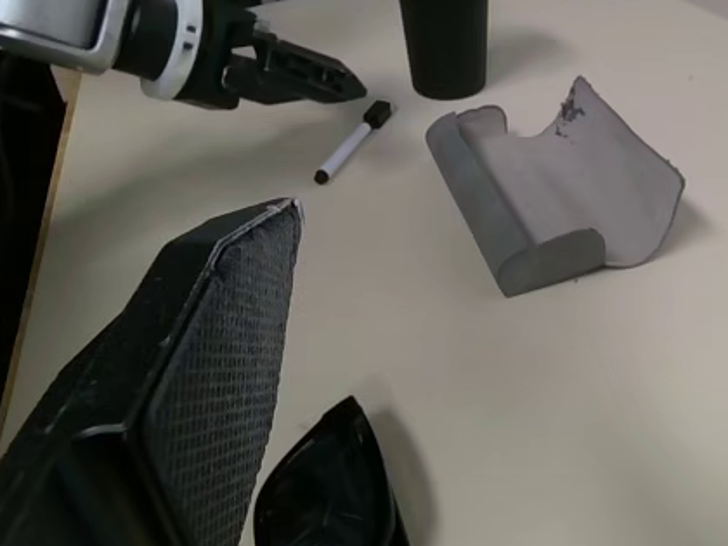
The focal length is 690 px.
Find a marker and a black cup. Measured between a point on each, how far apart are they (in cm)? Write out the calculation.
Marker: pixel (378, 113), depth: about 50.0 cm
Black cup: pixel (441, 75), depth: about 52.0 cm
Difference in the image plane: about 5.5 cm
Depth difference = 52.0 - 50.0 = 2.0 cm
Distance = sqrt(difference in the image plane^2 + depth difference^2) = sqrt(5.5^2 + 2.0^2) = 5.9 cm
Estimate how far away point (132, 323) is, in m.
0.066
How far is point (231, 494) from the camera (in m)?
0.073
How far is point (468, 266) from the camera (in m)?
0.360
